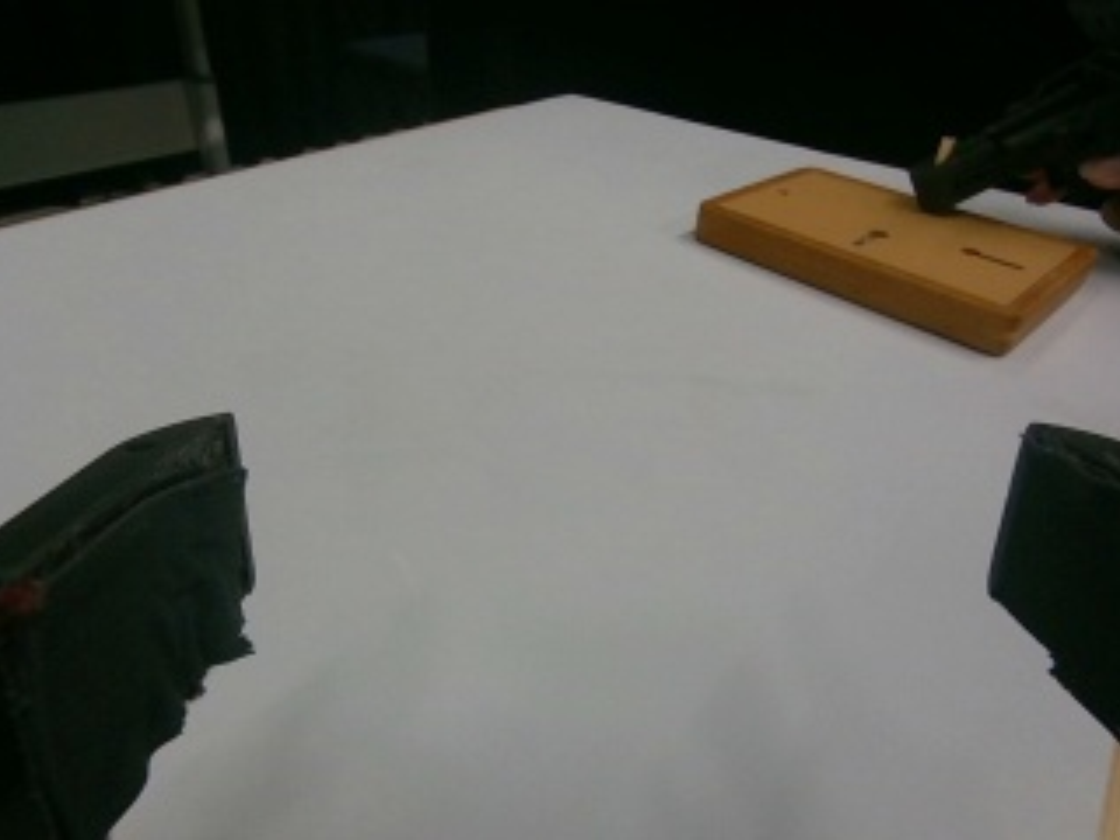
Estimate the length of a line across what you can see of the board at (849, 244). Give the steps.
Actual span ≈ 17.4 cm
Endpoints: (704, 203), (1057, 304)
Span in pixels = √((1057 − 704)² + (304 − 203)²) = 367 px
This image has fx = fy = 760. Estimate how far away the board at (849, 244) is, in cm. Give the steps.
Depth = focal length × actual span / span in pixels = 760 × 17.4 / 367 = 36.0 cm
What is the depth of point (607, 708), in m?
0.178
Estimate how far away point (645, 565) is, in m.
0.217
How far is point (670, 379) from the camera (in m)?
0.301
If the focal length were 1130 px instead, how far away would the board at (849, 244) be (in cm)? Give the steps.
Depth = focal length × actual span / span in pixels = 1130 × 17.4 / 367 = 53.6 cm
